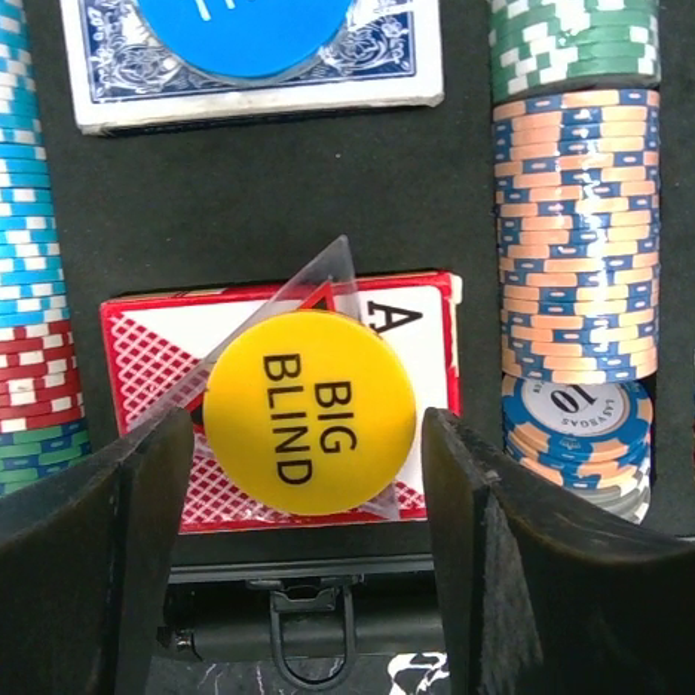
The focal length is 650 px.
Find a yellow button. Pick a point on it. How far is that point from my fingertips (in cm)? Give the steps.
Where the fingertips would meet: at (302, 421), depth ~ 14.9 cm
Yellow button: at (306, 394), depth ~ 14.9 cm
Ahead = object depth - fingertip depth = 14.9 - 14.9 = 0.0 cm
Right of the fingertips ~ 0.1 cm
Down from the fingertips ~ -0.6 cm
Distance = sqrt(ahead**2 + right**2 + down**2) = sqrt(0.0**2 + 0.1**2 + (-0.6)**2) = 0.6 cm
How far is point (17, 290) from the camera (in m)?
0.160
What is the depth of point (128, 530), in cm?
10.3
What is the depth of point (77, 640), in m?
0.083
